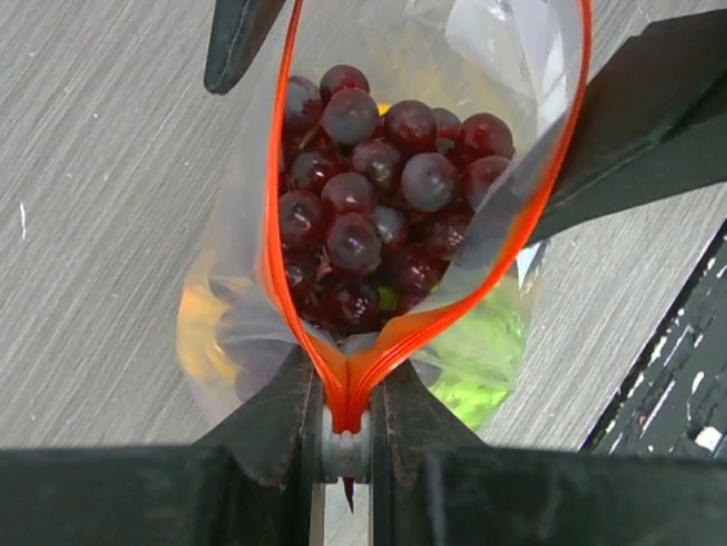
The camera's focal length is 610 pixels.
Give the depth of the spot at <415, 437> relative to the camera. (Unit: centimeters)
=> 8.4 centimeters
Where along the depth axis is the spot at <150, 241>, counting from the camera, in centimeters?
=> 38.6 centimeters
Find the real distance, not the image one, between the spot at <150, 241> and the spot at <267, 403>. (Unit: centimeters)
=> 31.5 centimeters
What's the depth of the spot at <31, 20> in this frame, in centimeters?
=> 40.2 centimeters
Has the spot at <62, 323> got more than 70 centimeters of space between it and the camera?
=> no
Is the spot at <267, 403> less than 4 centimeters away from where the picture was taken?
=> no
